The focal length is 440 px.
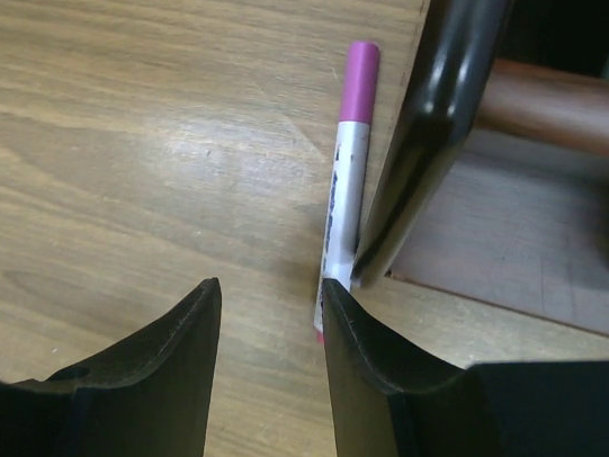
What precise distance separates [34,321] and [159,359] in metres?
0.177

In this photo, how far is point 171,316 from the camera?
0.355 feet

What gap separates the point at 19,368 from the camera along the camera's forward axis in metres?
0.223

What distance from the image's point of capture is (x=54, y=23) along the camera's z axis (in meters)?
0.198

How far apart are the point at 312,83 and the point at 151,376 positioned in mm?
142

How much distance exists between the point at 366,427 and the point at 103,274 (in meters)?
0.180

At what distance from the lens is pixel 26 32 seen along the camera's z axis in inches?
7.90

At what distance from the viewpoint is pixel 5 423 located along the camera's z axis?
4.2cm

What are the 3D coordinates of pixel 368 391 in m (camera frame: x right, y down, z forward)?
(0.009, 0.023, 0.063)

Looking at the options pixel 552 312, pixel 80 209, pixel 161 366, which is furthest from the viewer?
pixel 80 209

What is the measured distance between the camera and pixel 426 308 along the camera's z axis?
188 mm

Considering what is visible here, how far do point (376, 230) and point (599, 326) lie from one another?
0.095m

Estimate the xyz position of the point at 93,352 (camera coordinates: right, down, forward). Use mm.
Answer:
(-105, 62, 215)

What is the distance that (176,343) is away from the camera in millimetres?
91

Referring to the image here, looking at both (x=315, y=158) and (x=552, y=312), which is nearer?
(x=552, y=312)

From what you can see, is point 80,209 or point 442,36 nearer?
point 442,36

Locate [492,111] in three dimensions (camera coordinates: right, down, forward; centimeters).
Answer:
(2.4, -1.5, 5.6)

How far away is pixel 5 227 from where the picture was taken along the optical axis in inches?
8.46

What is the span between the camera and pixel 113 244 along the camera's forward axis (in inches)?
8.14

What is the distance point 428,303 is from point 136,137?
0.148m

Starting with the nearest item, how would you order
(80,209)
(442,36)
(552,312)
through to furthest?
(442,36) → (552,312) → (80,209)

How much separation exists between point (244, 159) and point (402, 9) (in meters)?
0.087
